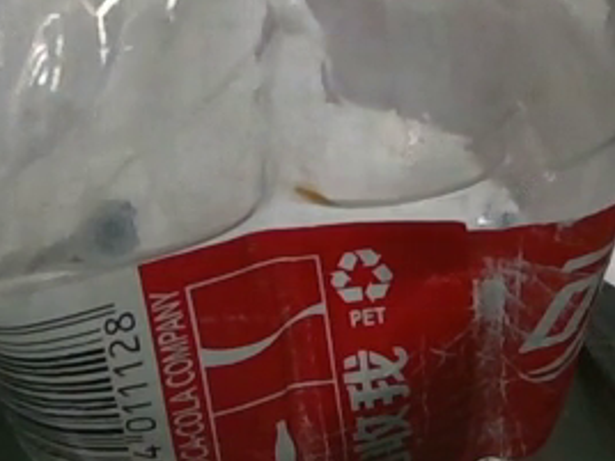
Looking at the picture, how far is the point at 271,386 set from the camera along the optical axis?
2.99 inches

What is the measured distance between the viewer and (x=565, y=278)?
0.257ft

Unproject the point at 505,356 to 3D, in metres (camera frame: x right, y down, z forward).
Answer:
(0.018, 0.011, 0.082)

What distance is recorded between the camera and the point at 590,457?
0.300 feet

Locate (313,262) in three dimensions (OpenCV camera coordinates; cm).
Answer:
(0.1, 0.2, 7.2)

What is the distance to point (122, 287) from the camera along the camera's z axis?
71 mm

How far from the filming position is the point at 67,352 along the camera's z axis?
0.247 ft

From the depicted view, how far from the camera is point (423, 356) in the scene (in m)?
0.078

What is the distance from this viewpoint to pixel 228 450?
0.079m

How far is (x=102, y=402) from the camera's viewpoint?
0.077 metres

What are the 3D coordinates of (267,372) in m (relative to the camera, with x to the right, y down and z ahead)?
(-0.003, 0.011, 0.075)

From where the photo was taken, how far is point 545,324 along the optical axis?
81 mm
